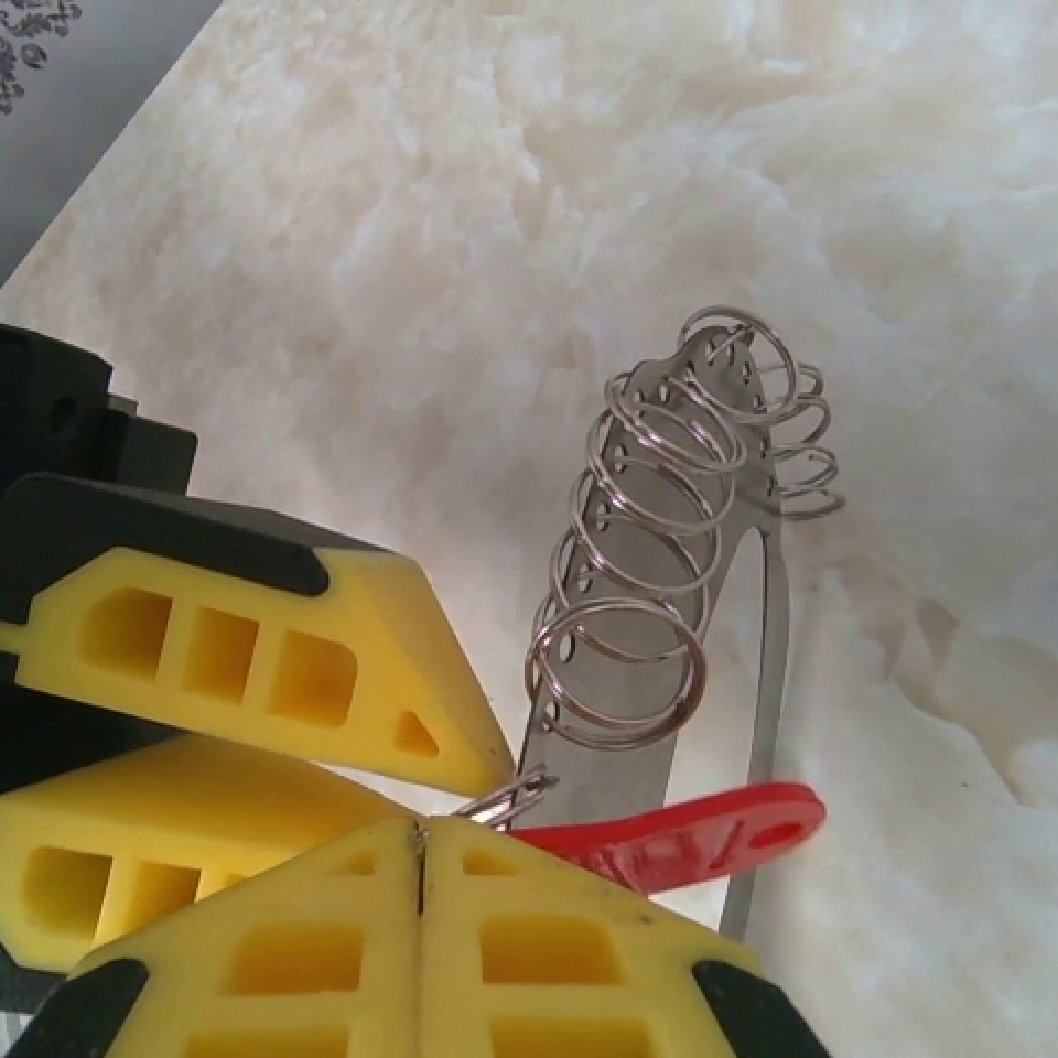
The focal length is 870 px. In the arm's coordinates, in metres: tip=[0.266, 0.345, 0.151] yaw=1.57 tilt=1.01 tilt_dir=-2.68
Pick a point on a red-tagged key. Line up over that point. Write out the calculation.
Red-tagged key: pixel (662, 849)
Spot straight below the gripper: (774, 889)
Offset right in the image: about 0.011 m, ignoring height (the point only appears left of the landing spot because of the viewpoint)
Offset up in the image: about 0.004 m
Image right, in the arm's axes = (cos(yaw), sin(yaw)) = (cos(1.57), sin(1.57)) = (0.001, 1.000)
Image up, in the arm's axes = (-sin(yaw), cos(yaw)) = (-1.000, 0.001)
Move = offset right * image right + offset up * image up = 0.011 * (0.001, 1.000) + 0.004 * (-1.000, 0.001) = (-0.004, 0.011) m
Target = tip + move = (0.266, 0.345) + (-0.004, 0.011) = (0.262, 0.356) m
Distance to move = sqrt((-0.004)^2 + 0.011^2) = 0.012 m
Lined up before moving (within 0.02 m)? 0.012 < 0.02, so yes
